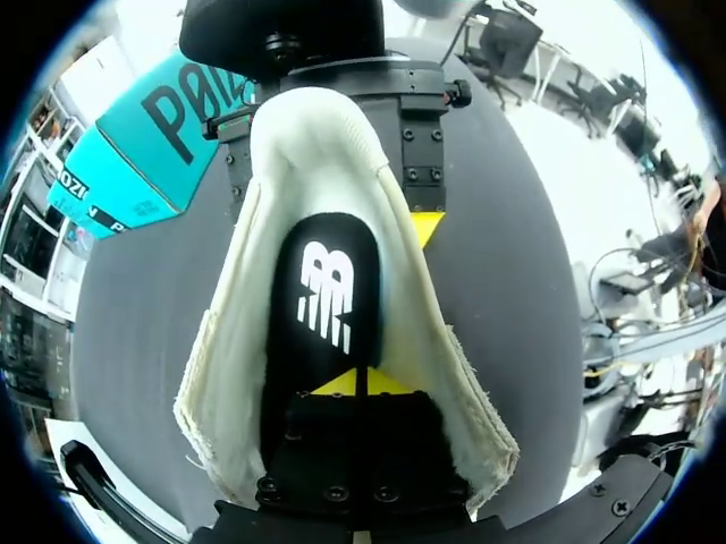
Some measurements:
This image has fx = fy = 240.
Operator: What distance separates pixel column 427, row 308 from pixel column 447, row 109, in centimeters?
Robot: 8.8 centimeters
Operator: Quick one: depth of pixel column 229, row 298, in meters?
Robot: 0.085 meters
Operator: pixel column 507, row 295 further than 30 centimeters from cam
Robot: nope
